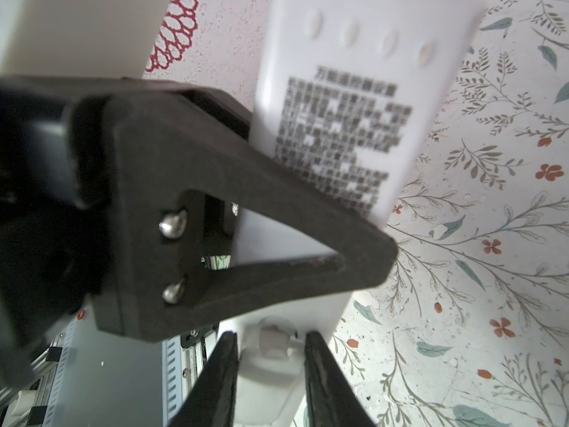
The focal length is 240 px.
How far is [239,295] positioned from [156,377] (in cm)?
40.5

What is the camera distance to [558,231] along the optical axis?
20.7 centimetres

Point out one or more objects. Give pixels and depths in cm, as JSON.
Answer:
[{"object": "small latch", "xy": [275, 339], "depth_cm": 9.3}]

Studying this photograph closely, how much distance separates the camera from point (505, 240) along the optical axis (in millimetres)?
222

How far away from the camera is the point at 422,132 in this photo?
0.206 feet

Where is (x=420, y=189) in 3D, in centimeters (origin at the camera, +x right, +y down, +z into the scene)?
(15.1, -2.6, 27.8)

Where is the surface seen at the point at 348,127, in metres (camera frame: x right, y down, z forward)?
(0.016, -0.021, 0.063)

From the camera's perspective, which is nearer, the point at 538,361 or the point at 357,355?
the point at 538,361

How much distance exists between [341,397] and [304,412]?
22.9 centimetres

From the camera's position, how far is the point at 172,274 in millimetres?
64

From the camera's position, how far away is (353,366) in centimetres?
24.2

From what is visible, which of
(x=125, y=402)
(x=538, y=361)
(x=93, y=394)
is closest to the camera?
(x=538, y=361)

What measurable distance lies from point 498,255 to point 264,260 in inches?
9.32

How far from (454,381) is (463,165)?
0.191 metres

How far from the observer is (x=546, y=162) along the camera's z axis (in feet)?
0.755

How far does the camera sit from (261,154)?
0.208 ft

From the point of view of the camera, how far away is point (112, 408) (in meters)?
0.391

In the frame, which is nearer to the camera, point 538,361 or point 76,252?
point 76,252
